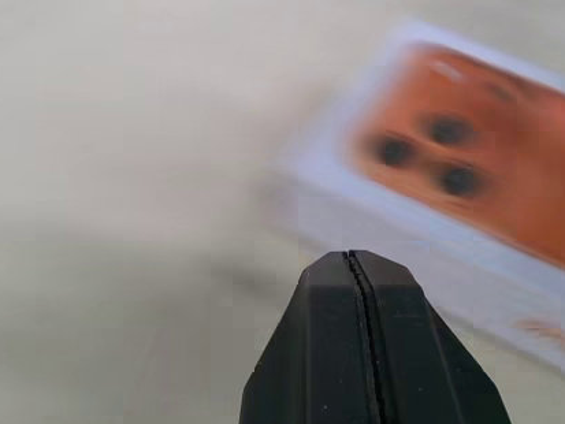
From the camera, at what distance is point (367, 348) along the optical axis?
0.065m

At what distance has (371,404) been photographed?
0.060 metres

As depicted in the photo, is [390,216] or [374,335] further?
[390,216]

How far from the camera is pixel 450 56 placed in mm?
148

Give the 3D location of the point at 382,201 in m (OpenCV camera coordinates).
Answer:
(0.023, -0.002, 0.123)

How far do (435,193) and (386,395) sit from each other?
73 mm

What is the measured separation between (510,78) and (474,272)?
60 mm

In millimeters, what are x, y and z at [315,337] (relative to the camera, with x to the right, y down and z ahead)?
(4, 16, 67)

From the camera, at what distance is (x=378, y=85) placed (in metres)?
0.142

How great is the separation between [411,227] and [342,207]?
1.6 cm

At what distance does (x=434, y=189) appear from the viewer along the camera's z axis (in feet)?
0.407

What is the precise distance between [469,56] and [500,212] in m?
0.052

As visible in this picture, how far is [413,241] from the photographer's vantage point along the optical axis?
0.402ft

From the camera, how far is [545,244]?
0.118 meters

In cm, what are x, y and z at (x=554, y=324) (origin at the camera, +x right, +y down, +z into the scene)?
(6.1, 2.5, 11.8)

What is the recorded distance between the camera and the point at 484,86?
0.468 feet

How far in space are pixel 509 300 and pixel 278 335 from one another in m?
0.067

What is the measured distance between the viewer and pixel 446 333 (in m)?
0.069
